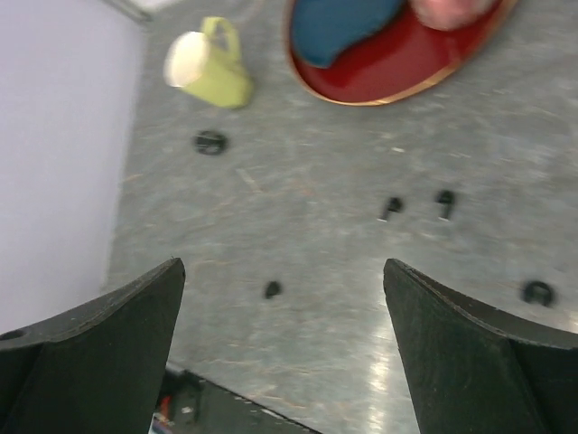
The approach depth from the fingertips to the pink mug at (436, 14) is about 32.6 cm.
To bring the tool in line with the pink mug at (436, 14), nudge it right.
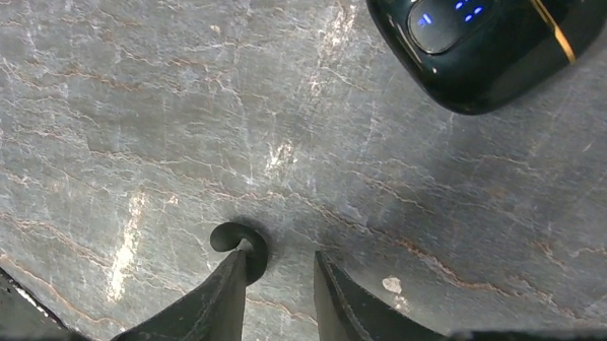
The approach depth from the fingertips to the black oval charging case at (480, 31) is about 0.8 cm.
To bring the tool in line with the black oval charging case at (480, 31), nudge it right.
